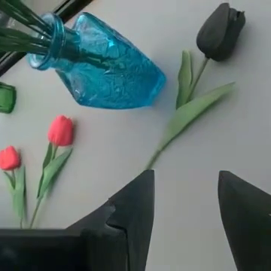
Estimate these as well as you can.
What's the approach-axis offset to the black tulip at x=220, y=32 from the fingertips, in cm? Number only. 13.1
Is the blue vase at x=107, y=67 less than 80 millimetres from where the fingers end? no
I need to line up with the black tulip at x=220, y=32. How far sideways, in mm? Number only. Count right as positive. +36
